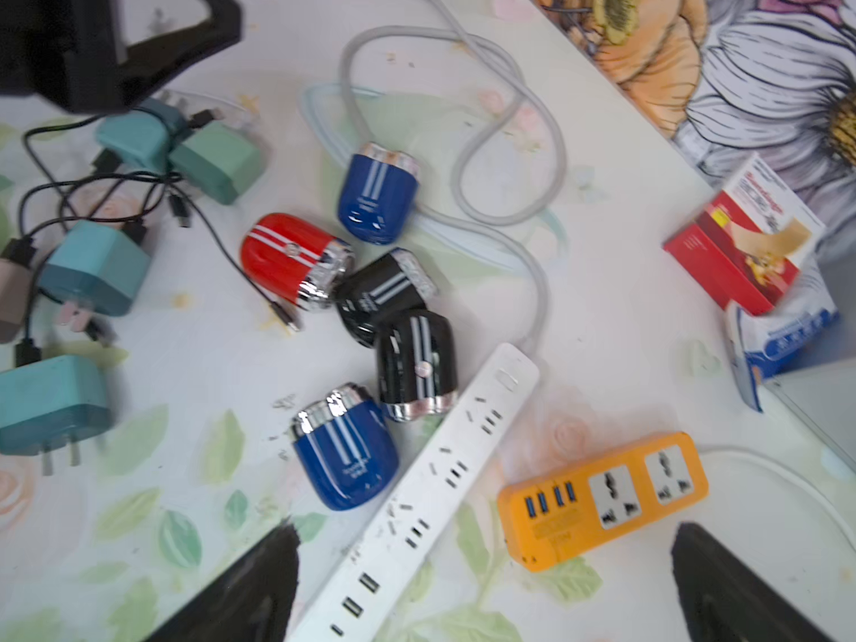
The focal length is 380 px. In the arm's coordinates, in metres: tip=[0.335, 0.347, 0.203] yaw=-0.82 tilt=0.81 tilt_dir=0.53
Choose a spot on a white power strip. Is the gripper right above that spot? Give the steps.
White power strip: pixel (433, 487)
Going straight down, the gripper lands at: (430, 490)
Error right in the image ≈ 0.001 m
Error up in the image ≈ 0.001 m
Image right, in the arm's axes = (cos(yaw), sin(yaw)) = (cos(-0.82), sin(-0.82)) = (0.682, -0.731)
Image up, in the arm's axes = (-sin(yaw), cos(yaw)) = (0.731, 0.682)
Move = error right · image right + error up · image up = 0.001 · (0.682, -0.731) + 0.001 · (0.731, 0.682) = (0.001, 0.000) m
New position = tip + move = (0.335, 0.347) + (0.001, 0.000) = (0.336, 0.347) m
Distance to move = √(0.001² + 0.000²) = 0.001 m
Lined up (within 0.02 m)? 0.001 < 0.02, so yes
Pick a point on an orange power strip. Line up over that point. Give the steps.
Orange power strip: pixel (603, 495)
Going straight down, the gripper lands at: (430, 490)
Error right in the image ≈ 0.123 m
Error up in the image ≈ -0.004 m
Image right, in the arm's axes = (cos(yaw), sin(yaw)) = (cos(-0.82), sin(-0.82)) = (0.682, -0.731)
Image up, in the arm's axes = (-sin(yaw), cos(yaw)) = (0.731, 0.682)
Move = error right · image right + error up · image up = 0.123 · (0.682, -0.731) + (-0.004) · (0.731, 0.682) = (0.081, -0.093) m
New position = tip + move = (0.335, 0.347) + (0.081, -0.093) = (0.416, 0.254) m
Distance to move = √(0.081² + (-0.093)²) = 0.123 m
Lined up already (within 0.02 m)? 0.123 ≥ 0.02, so no
